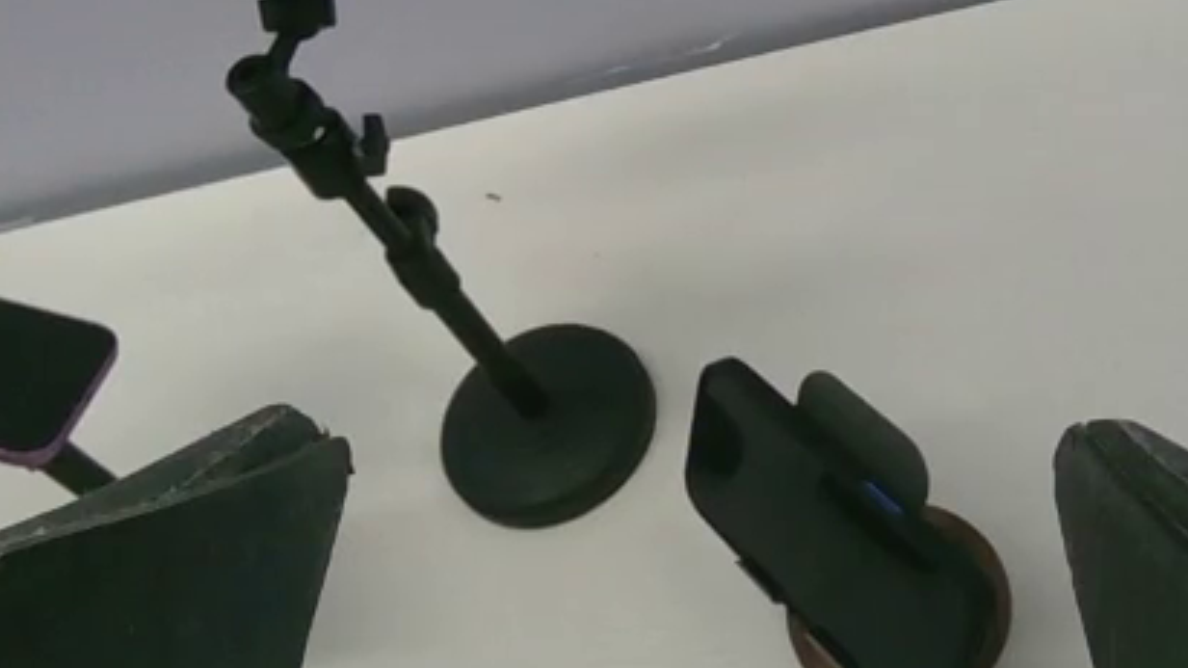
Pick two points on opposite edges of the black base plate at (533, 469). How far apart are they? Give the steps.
True size ≈ 10.8 cm
Opposite edges: (461, 493), (638, 358)
Apparent size = √((638 − 461)² + (493 − 358)²) = 223 px
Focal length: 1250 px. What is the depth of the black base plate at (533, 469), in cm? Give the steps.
Distance from the camera = focal length × true size / apparent size = 1250 × 10.8 / 223 = 60.5 cm
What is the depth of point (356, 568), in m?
0.612
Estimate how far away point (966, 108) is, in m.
0.688
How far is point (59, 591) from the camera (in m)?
0.089
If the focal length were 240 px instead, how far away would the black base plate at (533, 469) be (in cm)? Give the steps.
Distance from the camera = focal length × true size / apparent size = 240 × 10.8 / 223 = 11.6 cm
